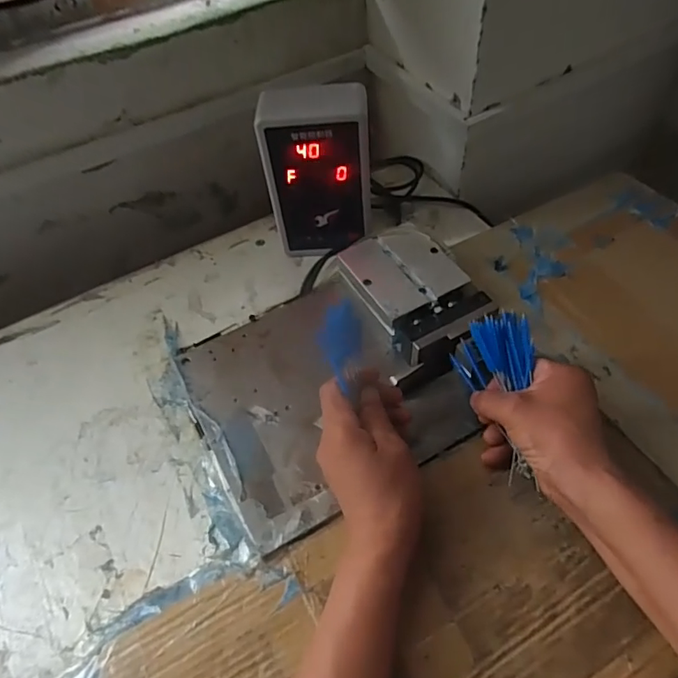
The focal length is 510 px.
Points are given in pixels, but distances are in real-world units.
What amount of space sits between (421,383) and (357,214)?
0.690 feet

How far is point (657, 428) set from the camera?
449 millimetres

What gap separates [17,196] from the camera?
2.010 ft

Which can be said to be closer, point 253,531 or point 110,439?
point 253,531

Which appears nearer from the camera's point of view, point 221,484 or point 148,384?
point 221,484

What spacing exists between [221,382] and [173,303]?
5.60 inches

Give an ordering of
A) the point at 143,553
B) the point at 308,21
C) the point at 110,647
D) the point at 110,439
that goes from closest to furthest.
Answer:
1. the point at 110,647
2. the point at 143,553
3. the point at 110,439
4. the point at 308,21

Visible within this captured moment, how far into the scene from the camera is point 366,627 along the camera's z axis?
33.0 cm

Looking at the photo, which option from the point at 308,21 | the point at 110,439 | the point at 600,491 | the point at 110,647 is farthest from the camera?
the point at 308,21

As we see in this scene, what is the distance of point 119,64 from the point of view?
56.5cm

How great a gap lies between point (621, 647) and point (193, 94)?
2.273ft

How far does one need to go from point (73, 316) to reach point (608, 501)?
570mm

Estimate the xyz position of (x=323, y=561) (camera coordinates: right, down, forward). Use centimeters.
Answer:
(-1.2, 17.7, 40.5)

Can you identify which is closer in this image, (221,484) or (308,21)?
(221,484)

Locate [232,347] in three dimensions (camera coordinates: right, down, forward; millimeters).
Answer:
(-112, 9, 535)

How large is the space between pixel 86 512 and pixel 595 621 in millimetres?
418

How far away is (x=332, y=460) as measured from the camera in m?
0.38

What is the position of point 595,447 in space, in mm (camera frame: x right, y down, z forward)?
(175, 74, 348)

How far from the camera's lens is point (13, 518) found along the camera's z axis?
17.63 inches

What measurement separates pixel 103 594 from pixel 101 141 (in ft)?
1.62

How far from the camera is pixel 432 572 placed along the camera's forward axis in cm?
39.2

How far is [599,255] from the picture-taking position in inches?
23.22

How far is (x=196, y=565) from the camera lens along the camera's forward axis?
41.1 centimetres
